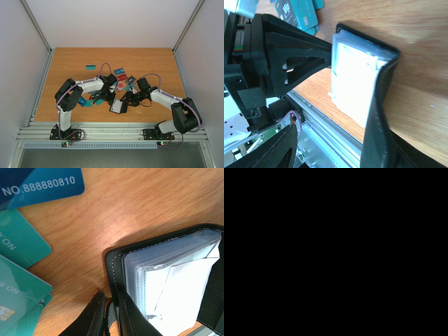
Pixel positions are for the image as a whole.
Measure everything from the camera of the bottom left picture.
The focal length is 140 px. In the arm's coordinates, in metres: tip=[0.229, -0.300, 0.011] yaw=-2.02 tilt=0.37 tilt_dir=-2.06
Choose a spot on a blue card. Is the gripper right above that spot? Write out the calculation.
Blue card: at (45, 185)
Going straight down, the gripper lands at: (111, 299)
Gap right in the image ≈ -0.029 m
Gap up in the image ≈ 0.072 m
Image right, in the arm's axes = (cos(yaw), sin(yaw)) = (cos(-2.02), sin(-2.02)) = (-0.434, -0.901)
Image up, in the arm's axes = (-sin(yaw), cos(yaw)) = (0.901, -0.434)
Move = gap right × image right + gap up × image up = -0.029 × (-0.434, -0.901) + 0.072 × (0.901, -0.434) = (0.077, -0.005) m
Target = tip + move = (0.229, -0.300) + (0.077, -0.005) = (0.306, -0.305) m
Length of the move = √(0.077² + (-0.005)²) = 0.077 m
Lined up (within 0.02 m)? 0.077 ≥ 0.02, so no
